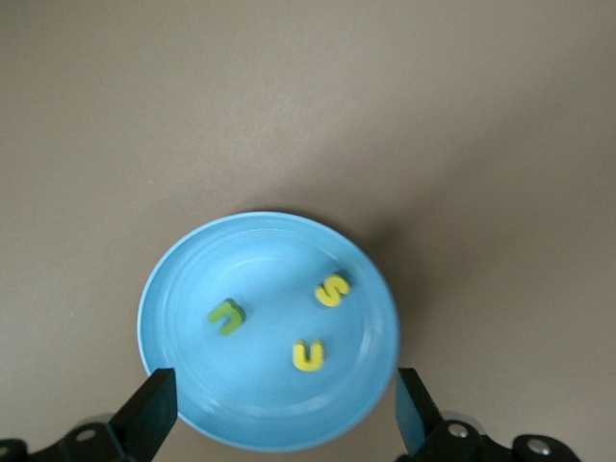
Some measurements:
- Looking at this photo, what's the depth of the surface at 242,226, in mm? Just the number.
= 274
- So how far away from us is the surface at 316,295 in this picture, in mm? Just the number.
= 293
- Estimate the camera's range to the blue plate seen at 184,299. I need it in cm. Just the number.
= 29.4
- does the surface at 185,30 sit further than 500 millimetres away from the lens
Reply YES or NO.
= NO
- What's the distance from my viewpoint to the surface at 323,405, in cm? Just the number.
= 30.9
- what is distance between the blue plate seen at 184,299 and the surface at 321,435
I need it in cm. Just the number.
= 15.7
